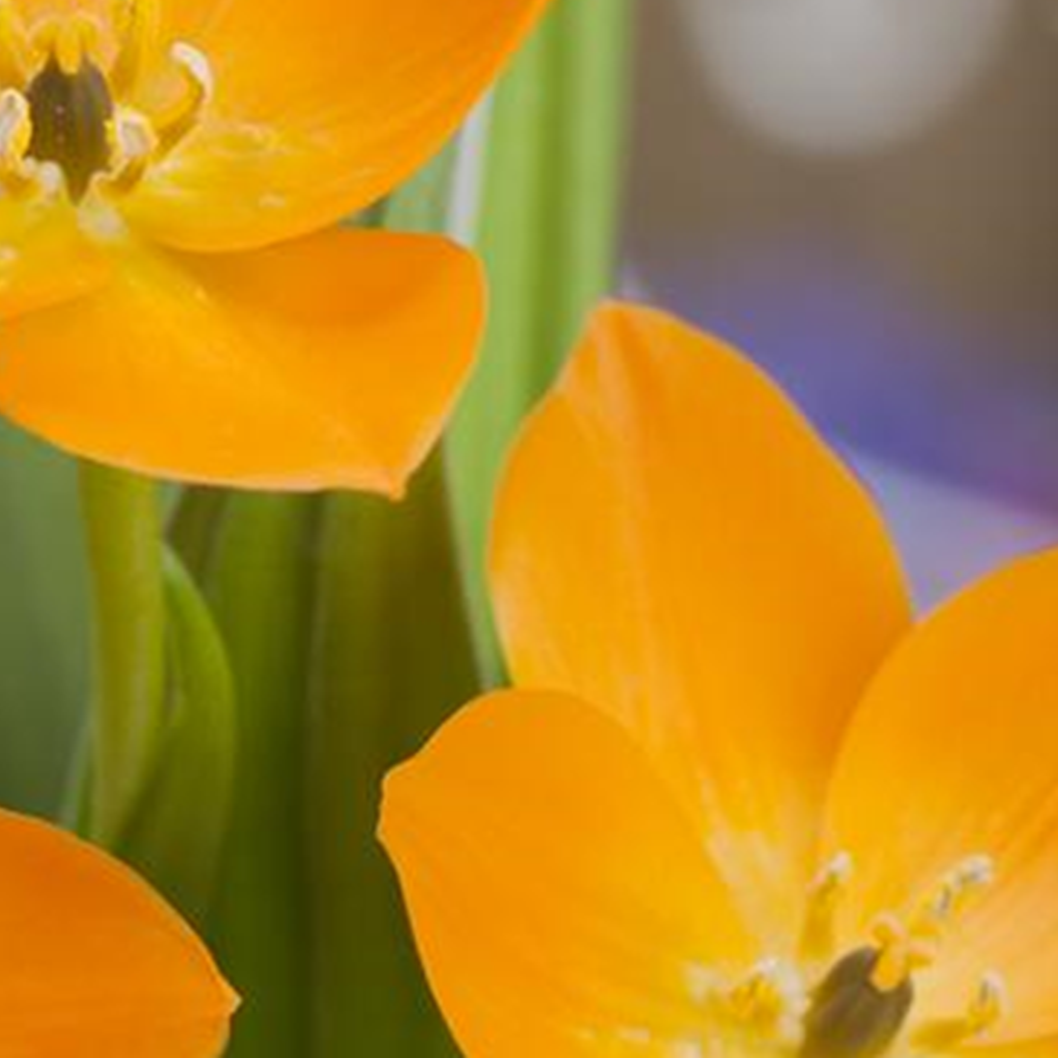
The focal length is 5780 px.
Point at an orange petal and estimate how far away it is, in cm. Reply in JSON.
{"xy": [696, 588], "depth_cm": 22.3}
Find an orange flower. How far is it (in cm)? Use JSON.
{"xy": [53, 39], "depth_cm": 22.3}
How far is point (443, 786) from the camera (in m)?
0.21
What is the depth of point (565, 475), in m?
0.22
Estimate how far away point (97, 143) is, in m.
0.22
